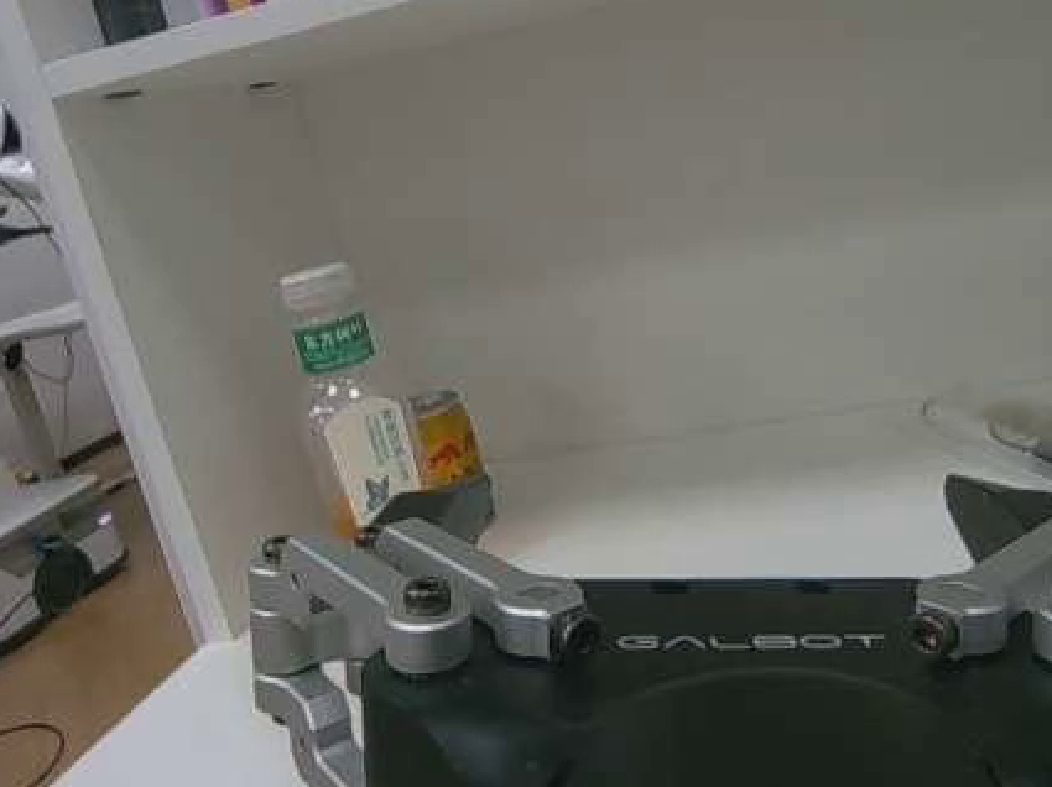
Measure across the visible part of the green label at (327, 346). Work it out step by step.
True size ≈ 3.8 cm
Opposite edges: (301, 354), (370, 334)
Size in pixels = √((370 - 301)² + (354 - 334)²) = 72 px
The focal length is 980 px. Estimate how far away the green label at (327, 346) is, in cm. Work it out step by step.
Distance from the camera = focal length · true size / size in pixels = 980 · 3.8 / 72 = 51.7 cm
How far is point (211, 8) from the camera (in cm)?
54.8
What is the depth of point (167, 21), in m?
0.570
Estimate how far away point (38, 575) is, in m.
2.455
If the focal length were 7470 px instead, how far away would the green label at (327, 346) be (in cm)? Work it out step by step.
Distance from the camera = focal length · true size / size in pixels = 7470 · 3.8 / 72 = 394.2 cm
